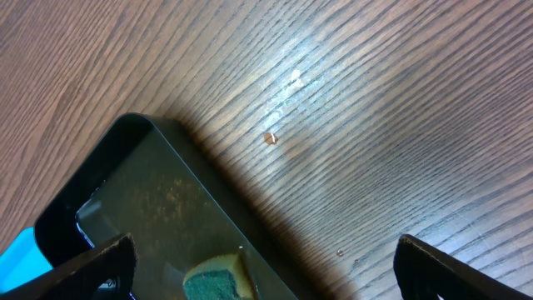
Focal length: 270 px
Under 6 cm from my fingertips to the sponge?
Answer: no
